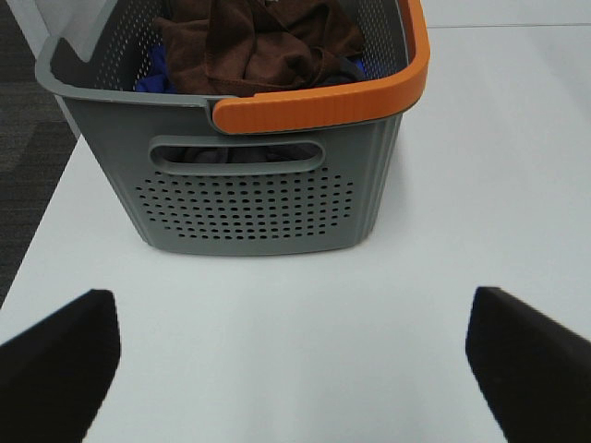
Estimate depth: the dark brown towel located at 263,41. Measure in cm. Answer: 45.4
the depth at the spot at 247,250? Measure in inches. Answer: 16.4
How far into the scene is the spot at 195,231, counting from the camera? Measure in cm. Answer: 39.5
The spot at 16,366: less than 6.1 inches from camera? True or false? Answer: True
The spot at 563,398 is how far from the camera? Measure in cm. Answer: 8.4
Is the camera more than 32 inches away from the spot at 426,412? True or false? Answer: False
